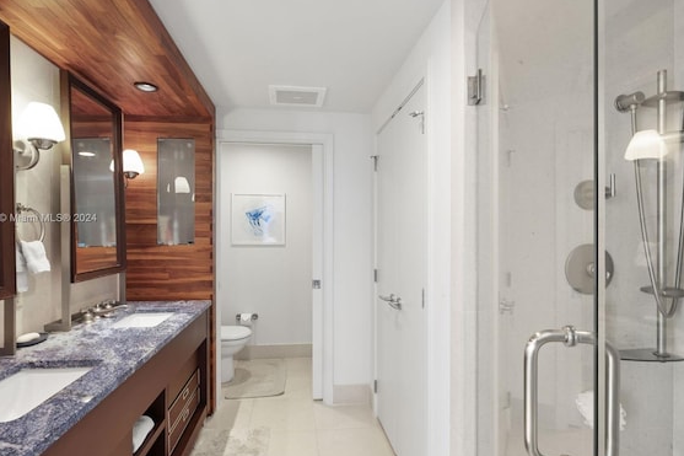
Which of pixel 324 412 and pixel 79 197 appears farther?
pixel 324 412

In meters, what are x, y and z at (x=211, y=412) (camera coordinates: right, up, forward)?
(-0.97, -1.37, 2.82)

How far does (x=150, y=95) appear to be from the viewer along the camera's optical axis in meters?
2.25

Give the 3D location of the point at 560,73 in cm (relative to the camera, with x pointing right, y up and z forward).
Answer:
(53, 38, 92)

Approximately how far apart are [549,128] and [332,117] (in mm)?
2245

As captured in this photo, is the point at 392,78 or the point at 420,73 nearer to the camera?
the point at 420,73

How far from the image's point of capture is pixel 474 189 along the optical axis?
143 centimetres

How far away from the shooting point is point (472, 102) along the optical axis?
1.41 metres

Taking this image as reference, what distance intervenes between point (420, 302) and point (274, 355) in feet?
8.48

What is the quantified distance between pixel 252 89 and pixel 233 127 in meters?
0.49

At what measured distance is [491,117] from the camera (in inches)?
52.2

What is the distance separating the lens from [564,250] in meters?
0.93

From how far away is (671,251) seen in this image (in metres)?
1.05

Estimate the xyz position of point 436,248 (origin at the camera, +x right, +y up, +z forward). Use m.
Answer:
(0.42, -0.09, 1.69)

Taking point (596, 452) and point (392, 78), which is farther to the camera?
point (392, 78)

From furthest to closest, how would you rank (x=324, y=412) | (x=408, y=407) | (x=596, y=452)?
(x=324, y=412), (x=408, y=407), (x=596, y=452)

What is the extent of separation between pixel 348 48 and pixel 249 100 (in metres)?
1.06

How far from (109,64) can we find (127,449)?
5.73 ft

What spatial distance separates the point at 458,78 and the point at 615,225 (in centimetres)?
84

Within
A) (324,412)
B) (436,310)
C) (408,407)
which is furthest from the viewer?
(324,412)

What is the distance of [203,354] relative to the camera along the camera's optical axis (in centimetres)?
272

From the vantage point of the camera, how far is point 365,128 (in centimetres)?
307

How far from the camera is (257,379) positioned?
3465 mm
